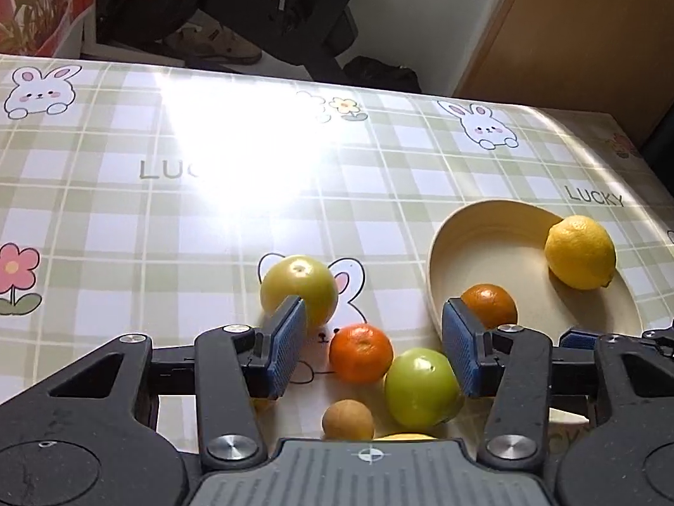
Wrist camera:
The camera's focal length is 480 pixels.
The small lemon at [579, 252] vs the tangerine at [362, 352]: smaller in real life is the tangerine.
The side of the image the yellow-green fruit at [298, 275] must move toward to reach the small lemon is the right.
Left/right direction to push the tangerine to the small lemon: right.
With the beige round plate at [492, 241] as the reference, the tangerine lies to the left in the picture.
